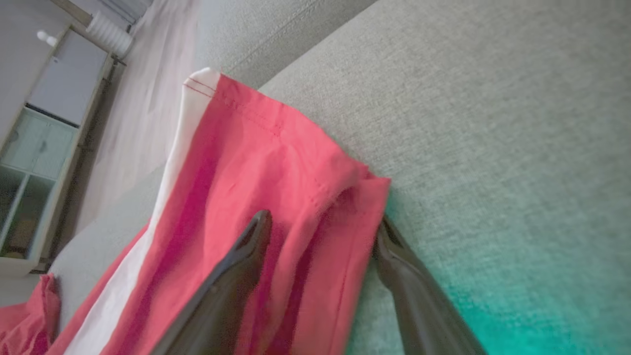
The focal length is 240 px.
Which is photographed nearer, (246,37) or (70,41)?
(246,37)

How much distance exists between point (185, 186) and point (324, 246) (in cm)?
9.1

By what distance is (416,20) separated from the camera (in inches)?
5.06

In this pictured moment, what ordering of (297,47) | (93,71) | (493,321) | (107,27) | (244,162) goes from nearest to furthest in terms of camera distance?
(493,321)
(244,162)
(297,47)
(93,71)
(107,27)

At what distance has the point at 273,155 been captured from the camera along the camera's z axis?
0.124m

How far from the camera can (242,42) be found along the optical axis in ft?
1.006

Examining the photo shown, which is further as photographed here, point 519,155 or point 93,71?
point 93,71

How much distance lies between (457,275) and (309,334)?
5.3 cm

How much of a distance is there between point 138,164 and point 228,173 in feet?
4.809

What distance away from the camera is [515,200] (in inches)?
2.93

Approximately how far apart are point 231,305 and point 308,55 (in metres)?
0.184

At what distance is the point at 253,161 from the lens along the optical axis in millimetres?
130

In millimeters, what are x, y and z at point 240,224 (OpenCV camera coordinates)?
(-35, 13, 114)

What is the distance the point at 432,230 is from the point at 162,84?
71.96 inches

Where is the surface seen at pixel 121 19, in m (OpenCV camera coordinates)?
(-2.256, -2.057, 2.675)

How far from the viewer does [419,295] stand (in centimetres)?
6.8

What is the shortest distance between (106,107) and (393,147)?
9.513 ft

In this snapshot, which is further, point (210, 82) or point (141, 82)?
point (141, 82)

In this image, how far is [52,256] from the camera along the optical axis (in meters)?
1.537

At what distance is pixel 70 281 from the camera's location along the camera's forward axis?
10.91 inches

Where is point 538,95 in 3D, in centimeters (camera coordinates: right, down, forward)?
(7.8, -3.6, 8.2)

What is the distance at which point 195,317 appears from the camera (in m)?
0.064

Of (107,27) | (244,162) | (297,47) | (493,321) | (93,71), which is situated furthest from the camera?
(107,27)
